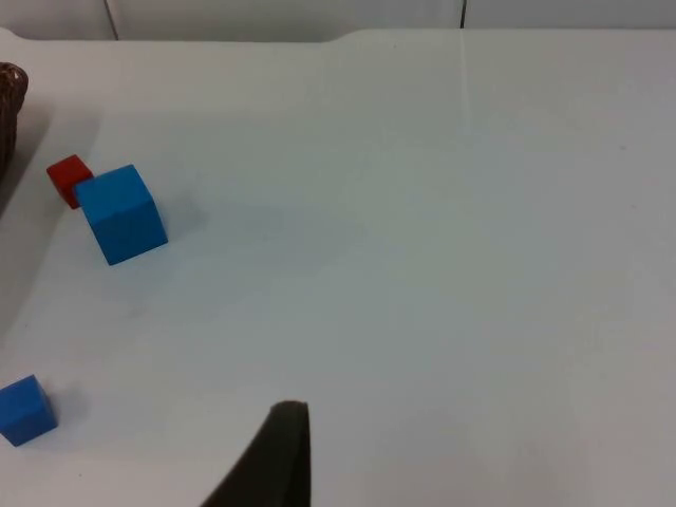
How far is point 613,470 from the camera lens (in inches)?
15.49

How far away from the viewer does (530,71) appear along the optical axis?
67.2cm

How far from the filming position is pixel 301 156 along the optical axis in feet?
1.949

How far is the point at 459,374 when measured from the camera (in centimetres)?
44.0

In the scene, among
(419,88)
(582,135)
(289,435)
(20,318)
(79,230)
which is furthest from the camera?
(419,88)

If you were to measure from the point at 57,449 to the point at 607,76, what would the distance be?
603mm

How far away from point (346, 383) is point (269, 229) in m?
0.160

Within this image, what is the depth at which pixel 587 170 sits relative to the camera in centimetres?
57.0

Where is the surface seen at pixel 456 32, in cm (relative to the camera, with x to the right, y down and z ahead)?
(13.4, -26.8, 72.4)

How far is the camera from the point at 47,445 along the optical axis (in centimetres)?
41.6

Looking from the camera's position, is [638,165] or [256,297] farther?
[638,165]

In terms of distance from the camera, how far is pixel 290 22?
74.6 centimetres

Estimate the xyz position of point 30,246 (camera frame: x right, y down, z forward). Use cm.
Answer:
(-25.0, -2.1, 52.9)

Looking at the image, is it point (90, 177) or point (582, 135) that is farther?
point (582, 135)

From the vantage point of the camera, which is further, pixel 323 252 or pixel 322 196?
pixel 322 196

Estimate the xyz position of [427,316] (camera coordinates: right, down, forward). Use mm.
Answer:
(66, 33, 472)

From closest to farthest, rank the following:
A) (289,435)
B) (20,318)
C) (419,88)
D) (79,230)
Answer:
(289,435)
(20,318)
(79,230)
(419,88)

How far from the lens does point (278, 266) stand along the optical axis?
19.98 inches

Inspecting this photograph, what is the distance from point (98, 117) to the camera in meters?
0.639

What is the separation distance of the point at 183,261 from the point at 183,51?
314 millimetres

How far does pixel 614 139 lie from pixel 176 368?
17.19 inches

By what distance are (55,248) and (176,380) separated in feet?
0.568

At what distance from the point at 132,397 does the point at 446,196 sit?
29.9 cm
